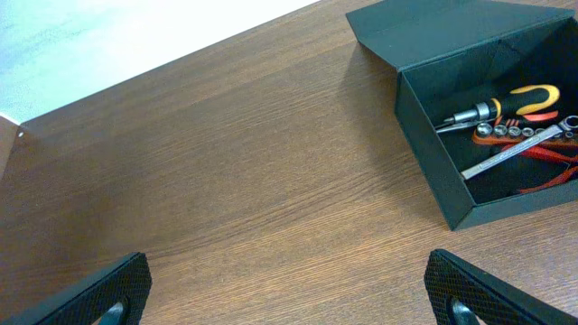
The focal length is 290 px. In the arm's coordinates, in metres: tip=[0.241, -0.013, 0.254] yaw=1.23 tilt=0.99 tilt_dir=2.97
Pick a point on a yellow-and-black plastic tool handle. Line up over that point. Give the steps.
Yellow-and-black plastic tool handle: at (528, 99)
Spot straight below the gripper: (349, 309)
Error right in the image ≈ 0.227 m
Error up in the image ≈ 0.211 m
Image right, in the arm's axes = (cos(yaw), sin(yaw)) = (cos(1.23), sin(1.23)) = (0.334, 0.942)
Image up, in the arm's axes = (-sin(yaw), cos(yaw)) = (-0.942, 0.334)
Move = error right × image right + error up × image up = 0.227 × (0.334, 0.942) + 0.211 × (-0.942, 0.334) = (-0.123, 0.284) m
New position = tip + move = (0.241, -0.013) + (-0.123, 0.284) = (0.118, 0.271) m
Length of the move = √((-0.123)² + 0.284²) = 0.309 m
Lined up before the move (within 0.02 m)? 0.309 ≥ 0.02, so no
